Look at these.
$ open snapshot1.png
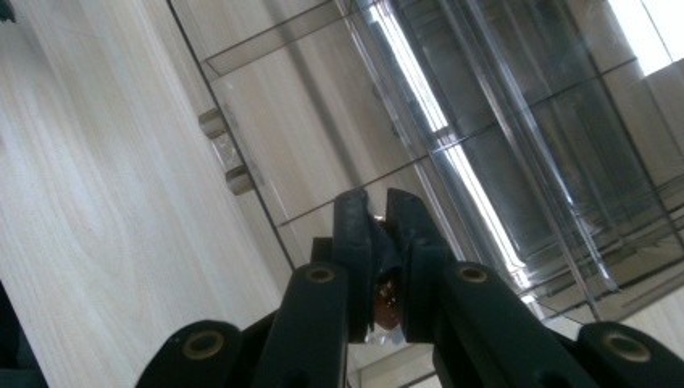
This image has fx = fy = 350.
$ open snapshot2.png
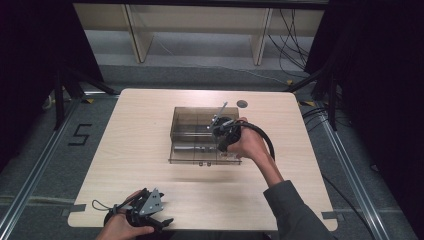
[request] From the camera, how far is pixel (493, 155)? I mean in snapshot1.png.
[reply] 22.7 cm from the camera.
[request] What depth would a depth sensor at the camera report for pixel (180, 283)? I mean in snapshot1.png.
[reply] The camera is 21.4 cm from pixel (180, 283).
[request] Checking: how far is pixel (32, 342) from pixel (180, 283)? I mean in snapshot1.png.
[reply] About 9.2 cm apart.
